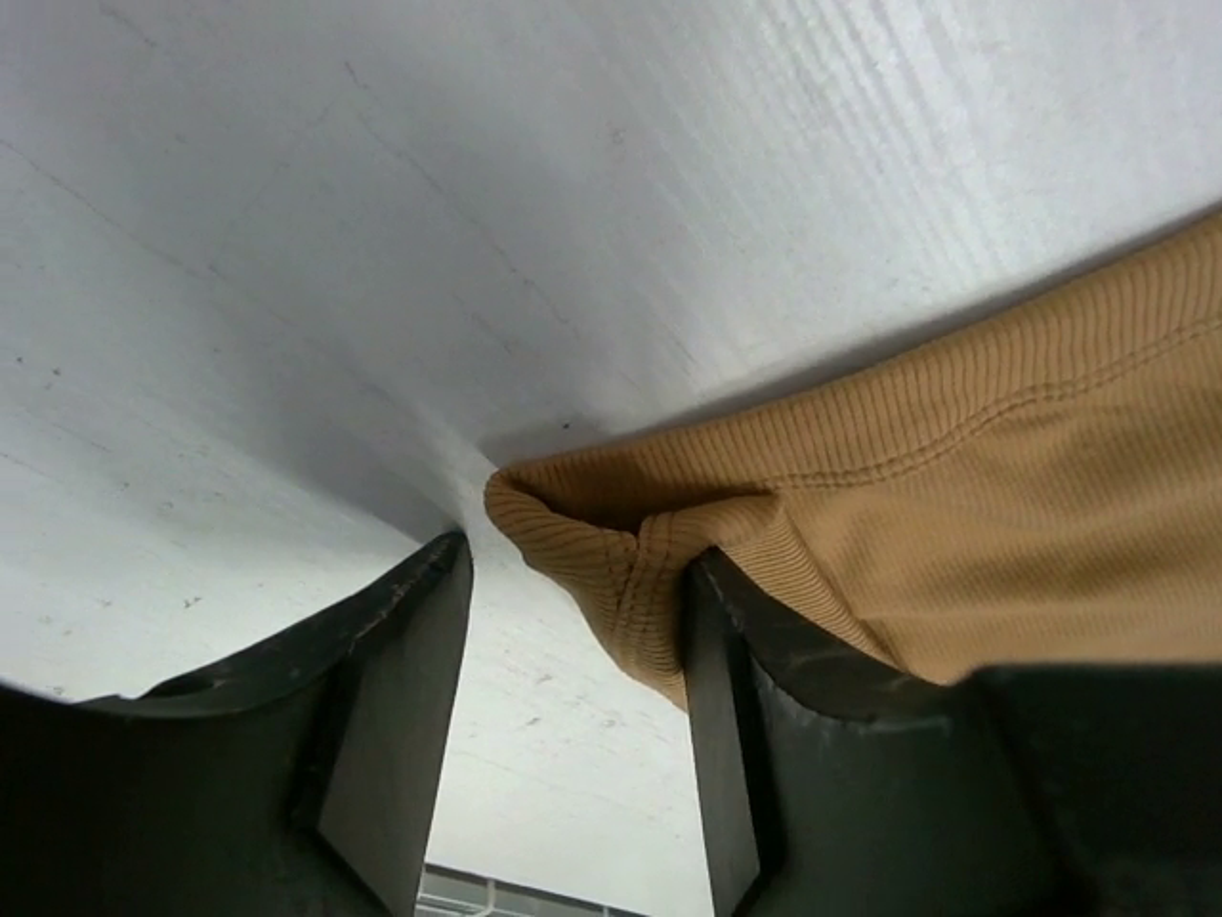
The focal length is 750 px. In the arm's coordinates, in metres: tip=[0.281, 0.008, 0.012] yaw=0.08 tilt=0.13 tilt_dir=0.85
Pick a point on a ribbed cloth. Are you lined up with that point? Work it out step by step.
Ribbed cloth: pixel (999, 495)
Where the gripper would land: (569, 550)
Gap right in the image ≈ 0.081 m
Gap up in the image ≈ 0.013 m
Image right, in the arm's axes = (cos(yaw), sin(yaw)) = (cos(0.08), sin(0.08)) = (0.997, 0.080)
Image up, in the arm's axes = (-sin(yaw), cos(yaw)) = (-0.080, 0.997)
Move = gap right · image right + gap up · image up = 0.081 · (0.997, 0.080) + 0.013 · (-0.080, 0.997) = (0.080, 0.019) m
Target = tip + move = (0.281, 0.008) + (0.080, 0.019) = (0.361, 0.027) m
Distance to move = √(0.080² + 0.019²) = 0.082 m
Lined up (within 0.02 m)? 0.082 ≥ 0.02, so no
